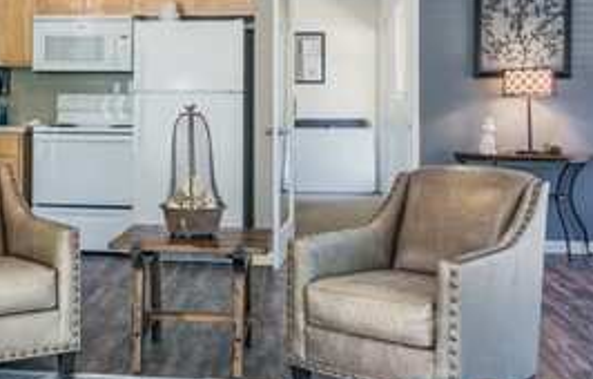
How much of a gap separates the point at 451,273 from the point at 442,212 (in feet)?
2.04

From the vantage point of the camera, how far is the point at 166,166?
19.2 ft

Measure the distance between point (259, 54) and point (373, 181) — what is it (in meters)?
3.84

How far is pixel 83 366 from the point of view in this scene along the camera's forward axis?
3.63 m

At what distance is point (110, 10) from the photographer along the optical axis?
610 cm

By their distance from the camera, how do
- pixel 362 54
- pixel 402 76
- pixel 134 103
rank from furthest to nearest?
pixel 362 54
pixel 402 76
pixel 134 103

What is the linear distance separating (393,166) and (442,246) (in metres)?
3.70

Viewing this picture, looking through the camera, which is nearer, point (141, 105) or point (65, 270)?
point (65, 270)

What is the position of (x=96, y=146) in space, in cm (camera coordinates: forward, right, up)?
(597, -142, 31)

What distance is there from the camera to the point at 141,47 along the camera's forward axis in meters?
5.78

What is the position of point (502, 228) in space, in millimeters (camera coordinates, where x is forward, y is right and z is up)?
(3485, 786, -140)

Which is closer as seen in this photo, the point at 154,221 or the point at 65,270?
the point at 65,270

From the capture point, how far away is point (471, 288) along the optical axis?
3.09 meters

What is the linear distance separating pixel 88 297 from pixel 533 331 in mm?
2469

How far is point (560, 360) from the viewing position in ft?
13.0

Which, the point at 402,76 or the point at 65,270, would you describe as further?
the point at 402,76

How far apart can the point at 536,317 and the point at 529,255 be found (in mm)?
262

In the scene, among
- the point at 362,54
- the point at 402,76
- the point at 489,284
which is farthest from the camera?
the point at 362,54

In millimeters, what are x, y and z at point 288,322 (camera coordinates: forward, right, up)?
(3403, -40, -504)

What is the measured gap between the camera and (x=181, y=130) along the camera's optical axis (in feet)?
19.1

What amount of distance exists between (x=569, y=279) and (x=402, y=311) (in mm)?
2772

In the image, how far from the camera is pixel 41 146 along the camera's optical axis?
5.99m

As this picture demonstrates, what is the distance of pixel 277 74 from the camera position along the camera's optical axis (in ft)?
18.1
